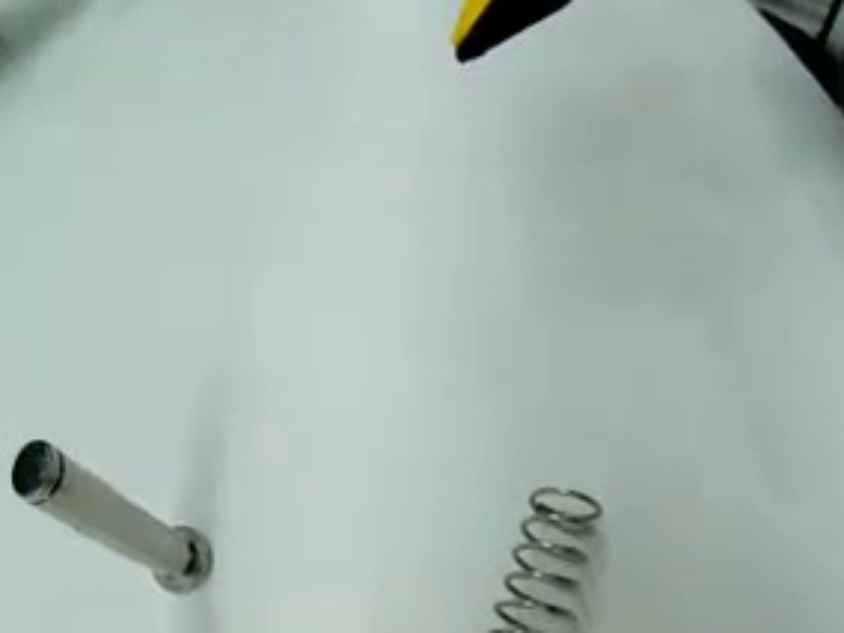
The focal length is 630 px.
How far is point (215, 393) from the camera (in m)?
0.165
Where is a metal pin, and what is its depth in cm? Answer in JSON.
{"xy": [46, 476], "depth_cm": 9.0}
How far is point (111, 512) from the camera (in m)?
0.107
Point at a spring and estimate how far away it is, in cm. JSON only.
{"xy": [542, 610], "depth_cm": 13.2}
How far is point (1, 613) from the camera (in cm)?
13.1
